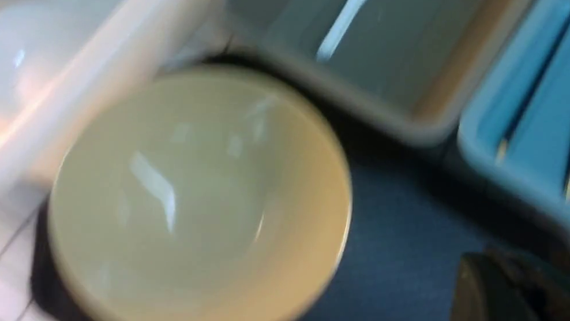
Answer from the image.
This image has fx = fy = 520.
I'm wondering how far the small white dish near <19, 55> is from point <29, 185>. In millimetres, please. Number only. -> 122
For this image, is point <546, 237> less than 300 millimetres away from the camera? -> no
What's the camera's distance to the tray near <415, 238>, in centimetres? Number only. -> 45.7
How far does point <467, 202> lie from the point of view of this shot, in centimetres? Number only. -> 46.8
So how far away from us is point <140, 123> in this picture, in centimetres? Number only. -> 41.0
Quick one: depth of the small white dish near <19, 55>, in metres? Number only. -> 0.476
